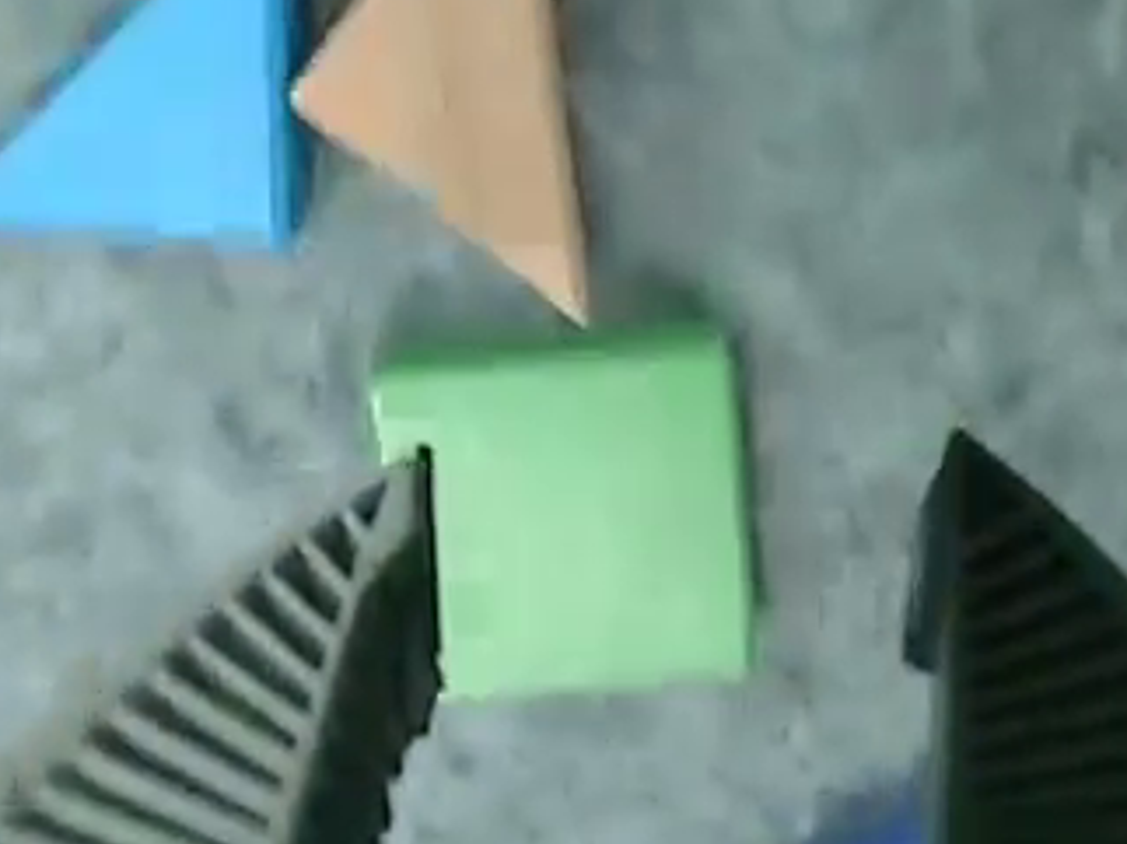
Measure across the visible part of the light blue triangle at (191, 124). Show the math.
Real span: about 2.5 cm
Endpoints: (102, 37), (295, 225)
Apparent span = sqrt((295 - 102)^2 + (225 - 37)^2) = 269 px
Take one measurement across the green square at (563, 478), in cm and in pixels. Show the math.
Real span: about 3.7 cm
Endpoints: (552, 339), (582, 691)
Apparent span = sqrt((582 - 552)^2 + (691 - 339)^2) = 353 px
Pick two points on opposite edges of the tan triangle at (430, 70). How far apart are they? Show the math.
Real span: about 2.5 cm
Endpoints: (297, 88), (561, 54)
Apparent span = sqrt((561 - 297)^2 + (88 - 54)^2) = 266 px
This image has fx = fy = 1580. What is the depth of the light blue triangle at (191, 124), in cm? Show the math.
Depth = focal length * real span / apparent span = 1580 * 2.5 / 269 = 14.7 cm
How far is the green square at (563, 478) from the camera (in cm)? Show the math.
Depth = focal length * real span / apparent span = 1580 * 3.7 / 353 = 16.6 cm
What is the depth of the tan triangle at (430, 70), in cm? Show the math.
Depth = focal length * real span / apparent span = 1580 * 2.5 / 266 = 14.8 cm
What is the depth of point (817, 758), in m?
0.170
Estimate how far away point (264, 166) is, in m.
0.149
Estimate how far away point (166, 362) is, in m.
0.163
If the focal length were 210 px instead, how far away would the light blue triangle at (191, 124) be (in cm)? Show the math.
Depth = focal length * real span / apparent span = 210 * 2.5 / 269 = 2.0 cm
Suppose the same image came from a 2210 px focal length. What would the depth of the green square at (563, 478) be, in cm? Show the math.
Depth = focal length * real span / apparent span = 2210 * 3.7 / 353 = 23.2 cm
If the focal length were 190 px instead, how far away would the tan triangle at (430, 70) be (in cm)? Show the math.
Depth = focal length * real span / apparent span = 190 * 2.5 / 266 = 1.8 cm
